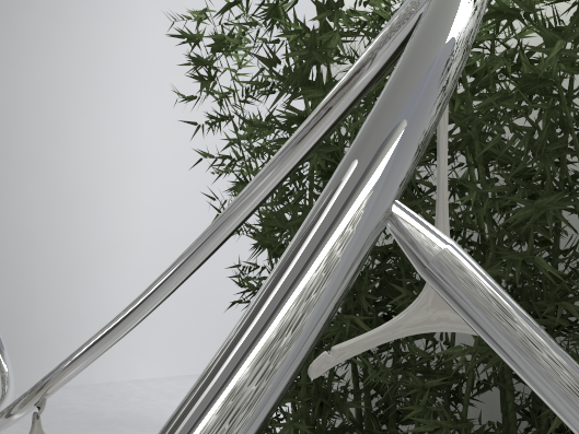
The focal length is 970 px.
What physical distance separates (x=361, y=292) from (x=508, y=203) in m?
0.74

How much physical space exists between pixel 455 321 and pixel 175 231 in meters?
7.81

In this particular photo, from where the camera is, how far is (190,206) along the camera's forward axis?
930cm

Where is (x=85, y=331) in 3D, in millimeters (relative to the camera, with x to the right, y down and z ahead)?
(-1865, 1053, 8750)

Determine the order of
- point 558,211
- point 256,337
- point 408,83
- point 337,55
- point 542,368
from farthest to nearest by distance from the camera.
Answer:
point 337,55 > point 558,211 > point 408,83 > point 542,368 > point 256,337

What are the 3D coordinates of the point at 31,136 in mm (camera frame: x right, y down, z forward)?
(-2288, -719, 8488)

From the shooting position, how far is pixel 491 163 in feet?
12.6

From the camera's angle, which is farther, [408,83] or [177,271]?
[177,271]

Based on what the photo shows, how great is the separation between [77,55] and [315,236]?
832 centimetres

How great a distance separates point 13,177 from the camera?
8.41 meters

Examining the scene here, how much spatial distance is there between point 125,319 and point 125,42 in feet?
21.8

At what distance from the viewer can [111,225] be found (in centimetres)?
888

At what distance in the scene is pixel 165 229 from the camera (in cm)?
917

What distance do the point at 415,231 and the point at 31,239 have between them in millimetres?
8061

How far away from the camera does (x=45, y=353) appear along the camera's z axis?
855 centimetres

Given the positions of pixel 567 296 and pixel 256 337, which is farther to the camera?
pixel 567 296

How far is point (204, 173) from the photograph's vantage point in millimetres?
9376

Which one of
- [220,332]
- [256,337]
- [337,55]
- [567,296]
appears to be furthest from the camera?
[220,332]

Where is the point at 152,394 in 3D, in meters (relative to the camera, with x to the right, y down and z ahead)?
(-1.18, 1.54, 8.29)

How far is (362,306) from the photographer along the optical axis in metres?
4.04

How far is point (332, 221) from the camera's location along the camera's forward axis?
0.77 m

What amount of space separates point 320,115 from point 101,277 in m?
7.06
